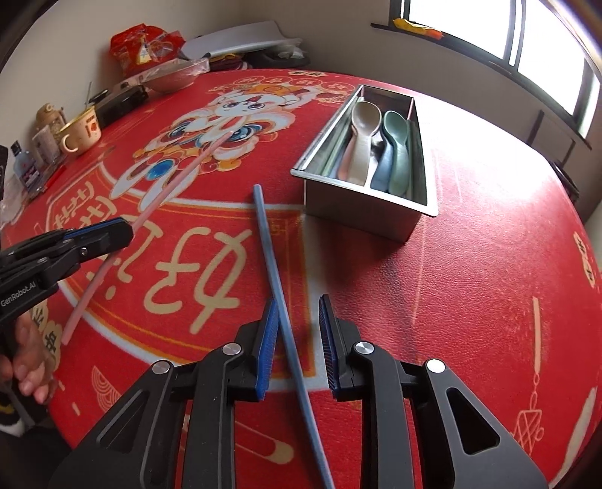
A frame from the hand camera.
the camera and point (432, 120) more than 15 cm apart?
Yes
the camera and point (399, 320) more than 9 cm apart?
Yes
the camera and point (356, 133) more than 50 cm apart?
No
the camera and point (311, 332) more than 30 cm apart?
No
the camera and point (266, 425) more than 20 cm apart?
No
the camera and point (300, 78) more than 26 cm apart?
Yes
